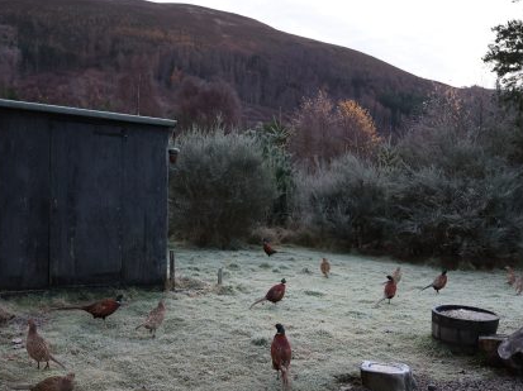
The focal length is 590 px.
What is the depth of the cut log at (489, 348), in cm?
560.9
